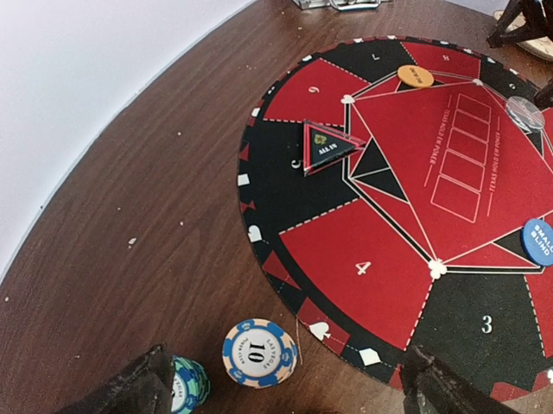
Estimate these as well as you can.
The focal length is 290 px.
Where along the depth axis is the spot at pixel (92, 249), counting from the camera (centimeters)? The camera is 25.6 centimeters from the spot at pixel (92, 249).
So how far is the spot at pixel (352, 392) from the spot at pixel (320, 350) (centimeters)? Roughly 3.9 centimeters in a straight line.
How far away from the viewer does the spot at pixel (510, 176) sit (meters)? It's 0.240 meters away.
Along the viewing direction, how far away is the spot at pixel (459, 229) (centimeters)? Around 22.1 centimeters.
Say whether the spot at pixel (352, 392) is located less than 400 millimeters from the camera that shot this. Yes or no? Yes
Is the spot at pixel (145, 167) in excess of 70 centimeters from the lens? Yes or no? No
